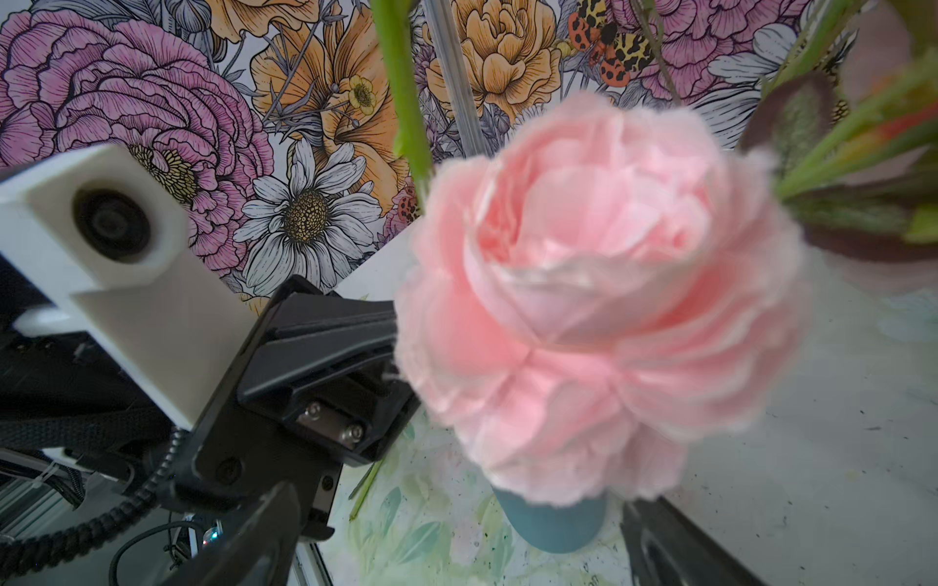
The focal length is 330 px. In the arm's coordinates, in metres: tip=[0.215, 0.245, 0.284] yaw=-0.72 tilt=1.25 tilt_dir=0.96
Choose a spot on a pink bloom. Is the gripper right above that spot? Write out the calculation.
Pink bloom: at (610, 190)
Going straight down, the gripper lands: below the image
Offset right in the image ≈ 0.049 m
Offset up in the image ≈ 0.023 m
Image right, in the arm's axes = (cos(yaw), sin(yaw)) = (cos(-0.72), sin(-0.72)) = (0.752, -0.659)
Image up, in the arm's axes = (-sin(yaw), cos(yaw)) = (0.659, 0.752)
Move = offset right × image right + offset up × image up = 0.049 × (0.752, -0.659) + 0.023 × (0.659, 0.752) = (0.052, -0.015) m
Goal = tip + move = (0.215, 0.245) + (0.052, -0.015) = (0.267, 0.230) m
Distance to move = √(0.052² + (-0.015)²) = 0.054 m
Lined up (within 0.02 m)? 0.054 ≥ 0.02, so no
